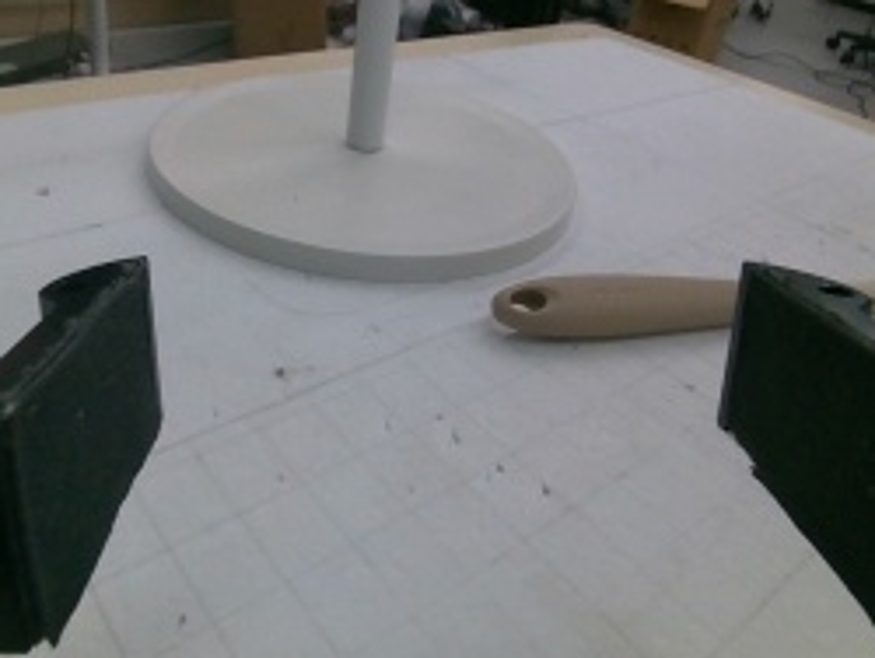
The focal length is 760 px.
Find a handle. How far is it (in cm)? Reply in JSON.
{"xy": [575, 306], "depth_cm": 27.3}
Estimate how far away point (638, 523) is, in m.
0.212
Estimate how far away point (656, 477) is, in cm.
22.7
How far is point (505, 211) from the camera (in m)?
0.340
